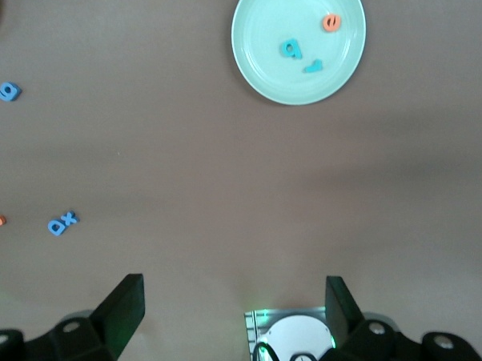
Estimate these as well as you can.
The distance from the camera to the blue plate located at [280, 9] is 46.2 centimeters.
With respect to the gripper tips, the lateral displacement of the blue plate is 4.7 centimeters to the right.
In the gripper's camera frame, the direction toward the blue plate is up.
